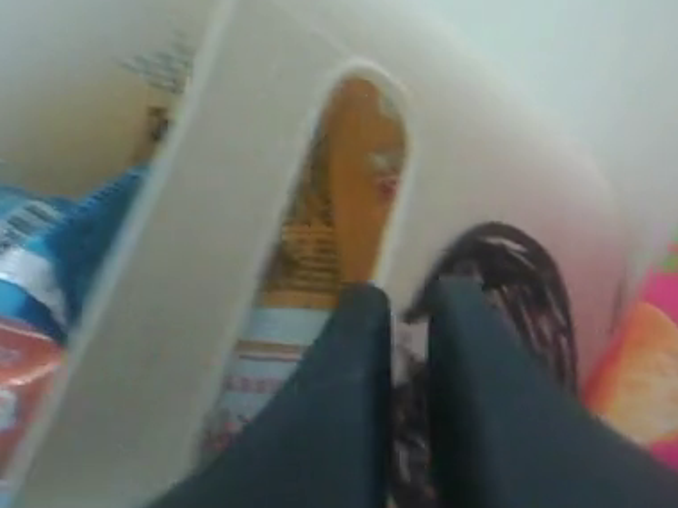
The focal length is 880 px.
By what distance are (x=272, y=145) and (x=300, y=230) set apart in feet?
0.369

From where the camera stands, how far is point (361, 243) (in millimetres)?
238

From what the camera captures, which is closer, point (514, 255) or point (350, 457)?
point (350, 457)

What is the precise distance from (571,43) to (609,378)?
149mm

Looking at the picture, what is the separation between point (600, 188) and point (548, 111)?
45 millimetres

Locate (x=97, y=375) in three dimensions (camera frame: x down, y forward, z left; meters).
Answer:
(0.015, 0.118, 0.031)

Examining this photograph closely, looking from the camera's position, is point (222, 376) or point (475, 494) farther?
point (222, 376)

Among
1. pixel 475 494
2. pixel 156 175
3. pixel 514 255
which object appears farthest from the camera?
pixel 514 255

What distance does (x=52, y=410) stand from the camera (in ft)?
0.377

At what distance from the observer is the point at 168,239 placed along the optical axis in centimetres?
12.1

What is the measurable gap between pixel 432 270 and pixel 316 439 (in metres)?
0.085

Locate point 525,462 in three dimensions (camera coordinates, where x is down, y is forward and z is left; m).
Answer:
(0.017, 0.075, -0.016)

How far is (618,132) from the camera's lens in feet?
0.791

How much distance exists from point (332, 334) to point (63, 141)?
0.284 m

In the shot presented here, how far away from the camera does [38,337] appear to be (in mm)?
208

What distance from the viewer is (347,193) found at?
244mm

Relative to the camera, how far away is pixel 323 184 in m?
0.246

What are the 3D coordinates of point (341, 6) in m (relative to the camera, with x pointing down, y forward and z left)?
(-0.041, 0.143, 0.000)

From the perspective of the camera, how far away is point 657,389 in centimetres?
13.9

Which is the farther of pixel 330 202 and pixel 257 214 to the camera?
pixel 330 202

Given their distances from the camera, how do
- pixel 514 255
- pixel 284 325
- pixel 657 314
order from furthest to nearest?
1. pixel 284 325
2. pixel 514 255
3. pixel 657 314

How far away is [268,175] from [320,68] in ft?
0.067

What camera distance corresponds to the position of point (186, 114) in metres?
0.122
